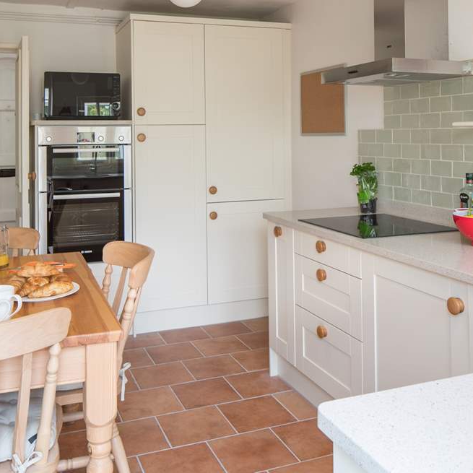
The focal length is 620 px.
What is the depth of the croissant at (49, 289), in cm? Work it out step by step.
Edge pixels: (25, 296), (74, 286)
Actual size ≈ 16.7 cm
Apparent size = √((74 − 25)² + (296 − 286)²) = 50 px
Depth = focal length × actual size ÷ apparent size = 620 × 16.7 ÷ 50 = 207.1 cm
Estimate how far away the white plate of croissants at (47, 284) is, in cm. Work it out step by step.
Edge pixels: (10, 283), (70, 278)
Actual size ≈ 21.3 cm
Apparent size = √((70 − 10)² + (283 − 278)²) = 60 px
Depth = focal length × actual size ÷ apparent size = 620 × 21.3 ÷ 60 = 220.1 cm
